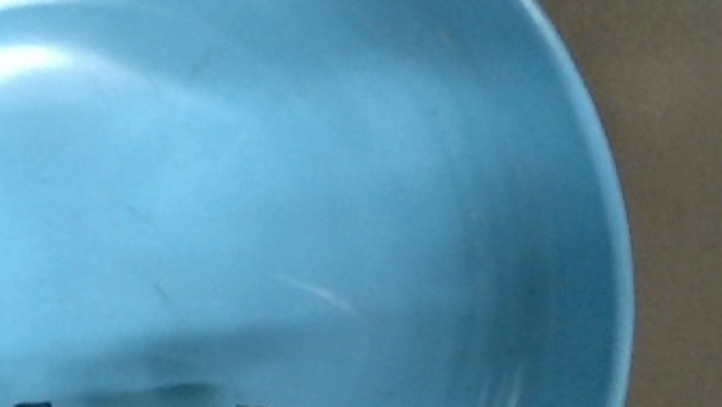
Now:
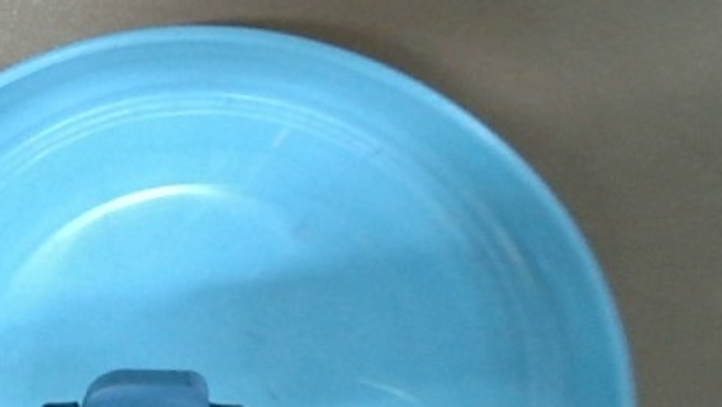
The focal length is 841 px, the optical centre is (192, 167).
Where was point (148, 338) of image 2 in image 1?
[0, 213]
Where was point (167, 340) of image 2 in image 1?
[25, 217]
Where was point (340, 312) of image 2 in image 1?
[252, 185]
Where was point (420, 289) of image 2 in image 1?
[359, 156]
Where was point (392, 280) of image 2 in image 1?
[322, 143]
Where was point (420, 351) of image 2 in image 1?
[356, 240]
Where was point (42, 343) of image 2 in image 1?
out of view
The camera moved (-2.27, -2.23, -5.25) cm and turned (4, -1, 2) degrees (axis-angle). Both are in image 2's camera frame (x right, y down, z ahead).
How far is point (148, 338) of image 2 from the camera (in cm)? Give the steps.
Match in image 1: (0, 213)
Lens distortion: small
Without the rotation = (0, 213) rotated by (-4, 1, -2) degrees = (17, 278)
Shift in x = 17 - 148 = -131 px
Pixels from centre = 17 - 192 = -175 px
Depth = (focal length × move right - pixels from centre × move ahead) / shift = (841 × (-2.27) - (-175) × (-5.25)) / (-131) = (-1909.07 - 918.75) / (-131) = -2827.82 / (-131) = 21.6 cm
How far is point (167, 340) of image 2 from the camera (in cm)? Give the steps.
Match in image 1: (25, 217)
Lens distortion: small
Without the rotation = (25, 217) rotated by (-4, 1, -2) degrees = (42, 282)
Shift in x = 42 - 167 = -125 px
Pixels from centre = 42 - 192 = -150 px
Depth = (focal length × move right - pixels from centre × move ahead) / shift = (841 × (-2.27) - (-150) × (-5.25)) / (-125) = (-1909.07 - 787.5) / (-125) = -2696.57 / (-125) = 21.6 cm
